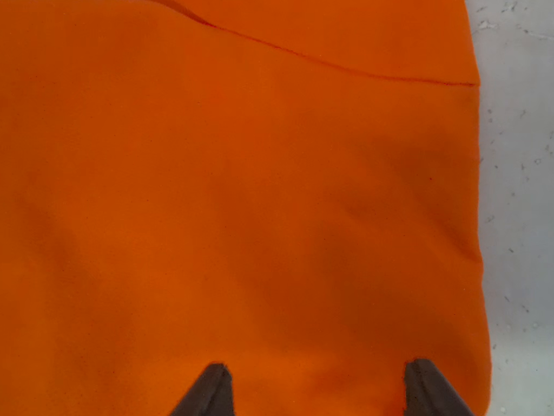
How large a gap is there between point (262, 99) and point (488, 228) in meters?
0.109

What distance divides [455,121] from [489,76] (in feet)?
0.097

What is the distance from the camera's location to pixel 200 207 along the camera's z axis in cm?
14.0

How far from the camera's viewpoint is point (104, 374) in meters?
0.138

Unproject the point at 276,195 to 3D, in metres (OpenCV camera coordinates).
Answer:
(0.001, -0.005, 0.142)

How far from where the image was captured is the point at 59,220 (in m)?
0.140

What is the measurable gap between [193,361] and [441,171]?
11.7 centimetres

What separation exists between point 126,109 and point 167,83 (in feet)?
0.058

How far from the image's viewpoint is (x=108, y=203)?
140 mm

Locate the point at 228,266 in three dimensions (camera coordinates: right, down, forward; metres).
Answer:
(-0.017, 0.020, 0.140)

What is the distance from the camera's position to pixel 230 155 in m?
0.142

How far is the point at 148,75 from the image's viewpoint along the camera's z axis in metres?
0.142

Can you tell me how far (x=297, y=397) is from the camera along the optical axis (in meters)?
0.137

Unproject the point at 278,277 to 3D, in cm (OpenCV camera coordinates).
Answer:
(0.1, 2.3, 14.0)

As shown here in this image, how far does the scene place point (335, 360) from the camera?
136mm

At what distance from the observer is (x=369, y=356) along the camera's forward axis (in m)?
0.136

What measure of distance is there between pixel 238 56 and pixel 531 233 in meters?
0.143

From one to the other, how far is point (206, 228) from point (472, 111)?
4.65 inches
